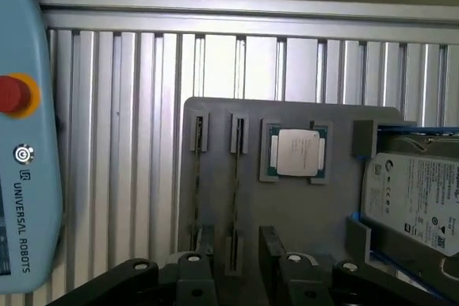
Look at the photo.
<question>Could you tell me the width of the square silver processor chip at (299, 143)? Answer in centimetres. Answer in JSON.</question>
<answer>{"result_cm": 3.7}</answer>
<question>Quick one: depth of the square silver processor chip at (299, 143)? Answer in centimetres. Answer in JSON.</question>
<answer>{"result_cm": 28.2}</answer>
